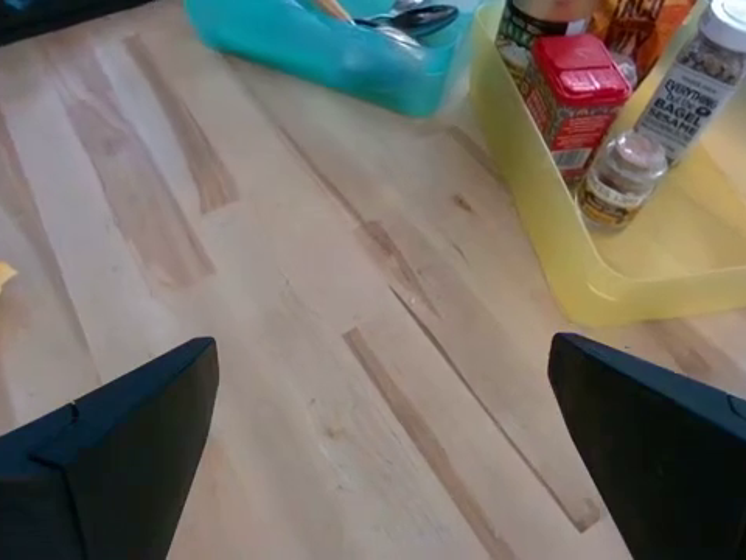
Prompt: Is a right pan the correct fix for the red carton located at column 577, row 92 being off-centre?
Response: yes

Prompt: If this photo were rotated a quarter turn clockwise, which part would the yellow tray located at column 732, row 243 end up in, bottom or top?
Response: bottom

